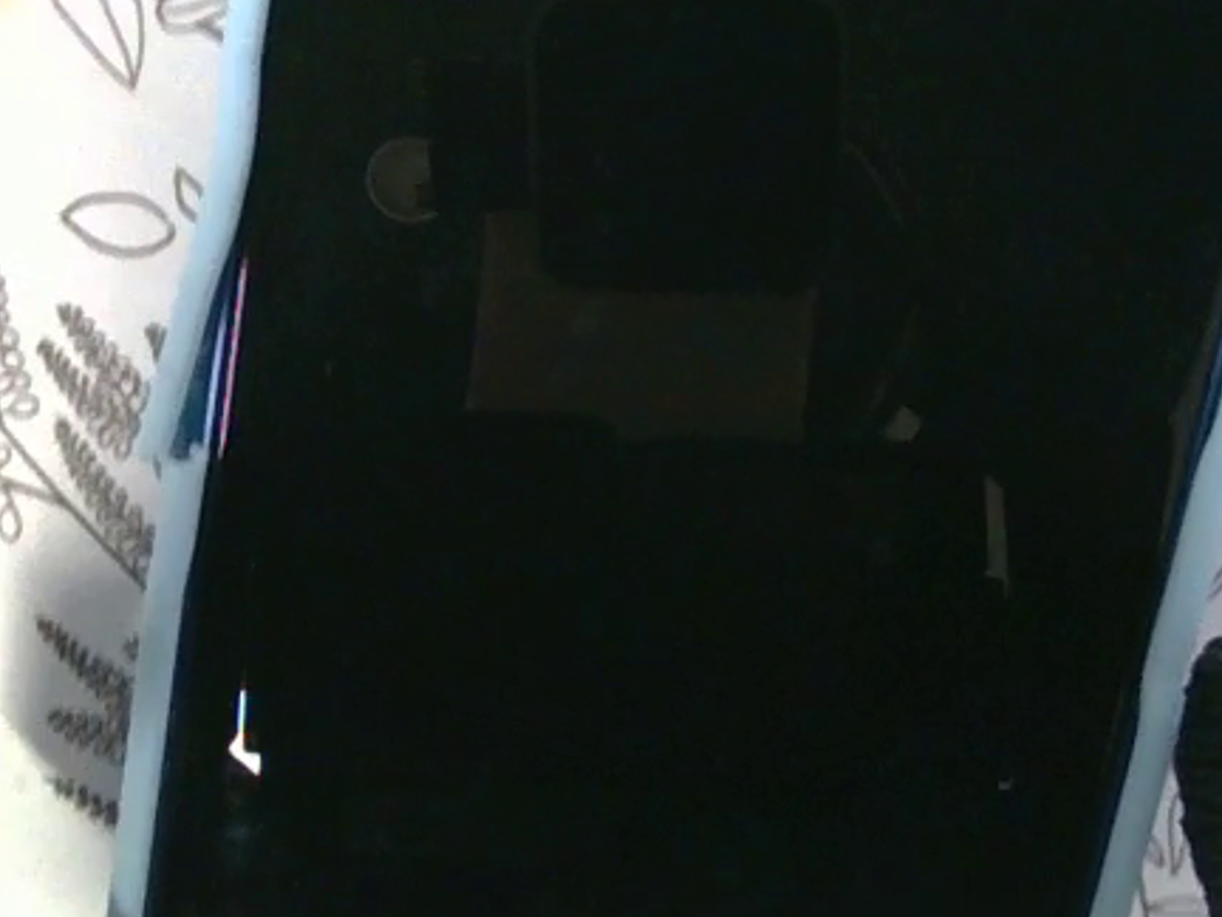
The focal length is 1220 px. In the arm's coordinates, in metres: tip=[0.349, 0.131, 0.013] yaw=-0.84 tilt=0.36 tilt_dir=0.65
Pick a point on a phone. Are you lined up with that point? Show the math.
Phone: at (717, 451)
Where the gripper would land: (586, 704)
Gap right in the image ≈ 0.011 m
Gap up in the image ≈ 0.021 m
Image right, in the arm's axes = (cos(yaw), sin(yaw)) = (cos(-0.84), sin(-0.84)) = (0.667, -0.745)
Image up, in the arm's axes = (-sin(yaw), cos(yaw)) = (0.745, 0.667)
Move = gap right * image right + gap up * image up = 0.011 * (0.667, -0.745) + 0.021 * (0.745, 0.667) = (0.023, 0.006) m
Goal = tip + move = (0.349, 0.131) + (0.023, 0.006) = (0.372, 0.137) m
Distance to move = sqrt(0.023^2 + 0.006^2) = 0.024 m
Lined up (within 0.02 m)? 0.024 >= 0.02, so no
